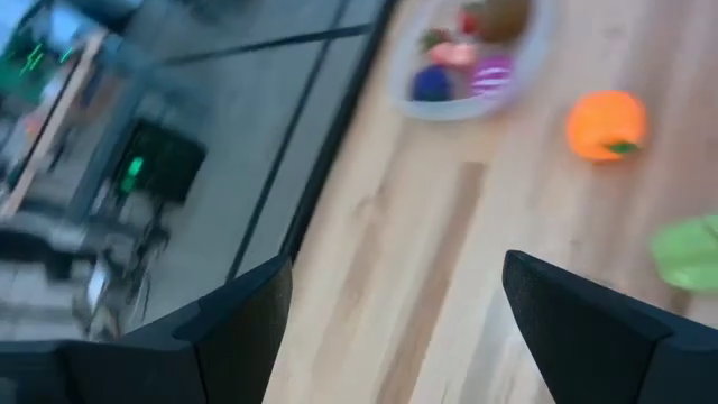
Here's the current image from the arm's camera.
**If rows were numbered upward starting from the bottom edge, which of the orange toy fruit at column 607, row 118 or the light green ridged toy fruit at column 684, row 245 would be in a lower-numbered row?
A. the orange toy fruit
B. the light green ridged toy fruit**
B

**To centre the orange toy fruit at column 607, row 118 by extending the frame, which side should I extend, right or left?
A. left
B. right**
B

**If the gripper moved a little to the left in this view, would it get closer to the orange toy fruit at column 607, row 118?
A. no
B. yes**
A

